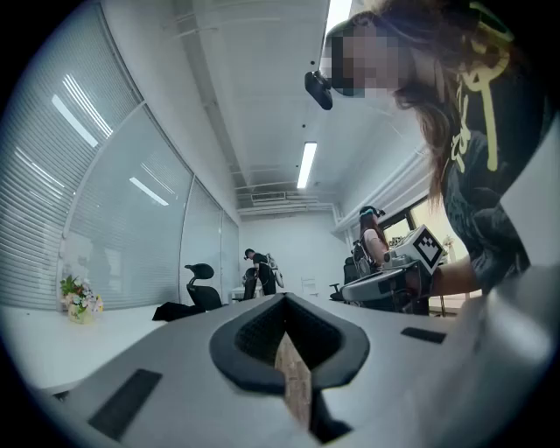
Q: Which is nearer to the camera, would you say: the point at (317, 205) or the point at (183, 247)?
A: the point at (183, 247)
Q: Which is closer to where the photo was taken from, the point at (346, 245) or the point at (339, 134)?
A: the point at (339, 134)
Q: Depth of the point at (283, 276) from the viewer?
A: roughly 3.45 m
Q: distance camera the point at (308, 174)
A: roughly 2.59 m
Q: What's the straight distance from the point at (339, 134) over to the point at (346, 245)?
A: roughly 3.03 m
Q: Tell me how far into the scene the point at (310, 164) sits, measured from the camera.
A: roughly 2.31 m
